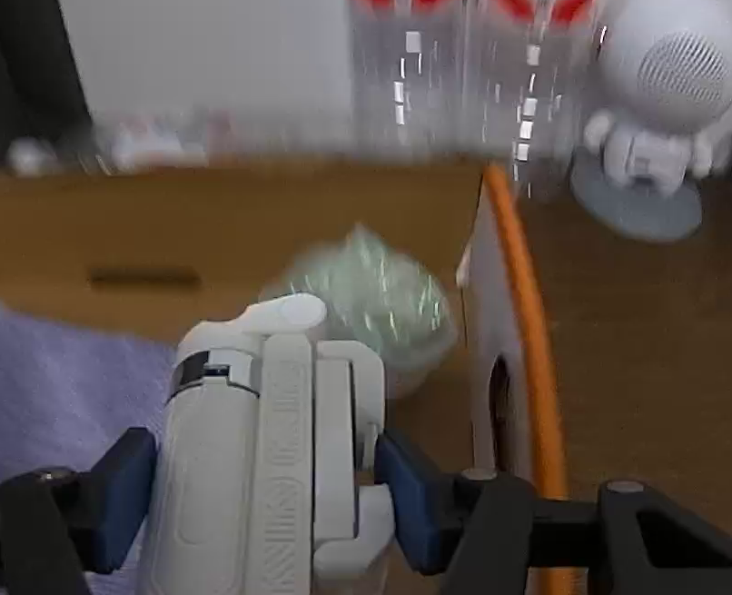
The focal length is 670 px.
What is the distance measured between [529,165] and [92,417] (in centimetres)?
26.5

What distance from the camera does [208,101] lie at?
15.83 inches

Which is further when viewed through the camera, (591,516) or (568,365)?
(568,365)

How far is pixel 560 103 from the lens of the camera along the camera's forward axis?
335 mm

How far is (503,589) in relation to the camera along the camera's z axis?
2.71 inches

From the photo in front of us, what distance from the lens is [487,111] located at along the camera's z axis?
344 millimetres

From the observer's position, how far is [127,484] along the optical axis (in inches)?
4.07

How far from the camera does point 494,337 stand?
24.7cm

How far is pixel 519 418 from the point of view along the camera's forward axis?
20.0 cm

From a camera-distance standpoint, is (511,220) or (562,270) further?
(562,270)

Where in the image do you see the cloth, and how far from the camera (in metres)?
(48,401), 0.246 metres

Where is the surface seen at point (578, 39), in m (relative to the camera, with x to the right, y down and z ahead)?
(0.104, -0.121, 0.296)

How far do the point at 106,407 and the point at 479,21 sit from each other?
0.242 meters

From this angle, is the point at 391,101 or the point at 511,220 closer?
the point at 511,220

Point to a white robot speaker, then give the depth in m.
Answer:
(657,93), 0.301 m

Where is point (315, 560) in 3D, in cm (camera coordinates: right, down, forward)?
(-0.8, 4.4, 10.8)

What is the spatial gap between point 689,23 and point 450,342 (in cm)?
19.4

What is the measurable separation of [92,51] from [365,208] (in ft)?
0.730

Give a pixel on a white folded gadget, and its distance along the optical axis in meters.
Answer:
[248, 447], 0.122 meters

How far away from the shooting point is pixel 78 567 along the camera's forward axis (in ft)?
0.218
